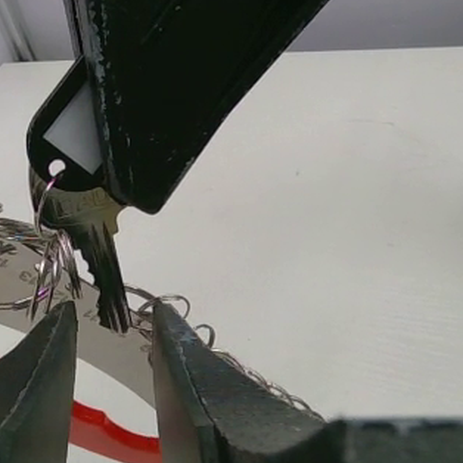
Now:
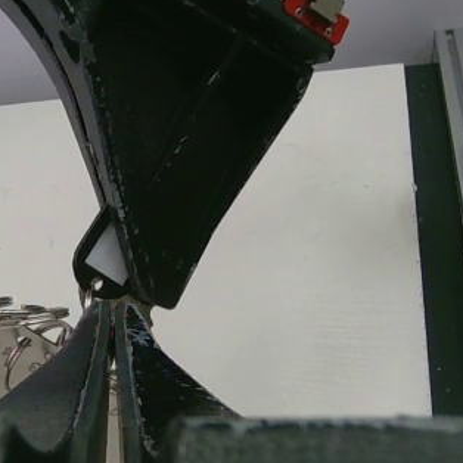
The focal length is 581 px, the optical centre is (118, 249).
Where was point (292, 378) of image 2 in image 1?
[360, 367]
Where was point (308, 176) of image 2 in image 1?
[403, 158]
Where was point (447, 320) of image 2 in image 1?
out of view
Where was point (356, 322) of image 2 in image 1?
[438, 317]
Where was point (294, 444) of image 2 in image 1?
on the gripper
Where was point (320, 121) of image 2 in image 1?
[424, 101]
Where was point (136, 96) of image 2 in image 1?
moved
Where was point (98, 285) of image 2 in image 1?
moved
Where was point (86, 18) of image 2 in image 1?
moved
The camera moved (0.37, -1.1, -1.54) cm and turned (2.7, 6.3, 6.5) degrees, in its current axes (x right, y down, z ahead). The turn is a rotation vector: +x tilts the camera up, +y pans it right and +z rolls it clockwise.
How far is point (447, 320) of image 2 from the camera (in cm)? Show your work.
Same point in image 1: out of view, so can't triangulate
Estimated depth ≈ 42.6 cm
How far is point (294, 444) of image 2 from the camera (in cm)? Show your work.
Same point in image 1: it moves with the camera, so can't triangulate
Estimated depth ≈ 3.3 cm
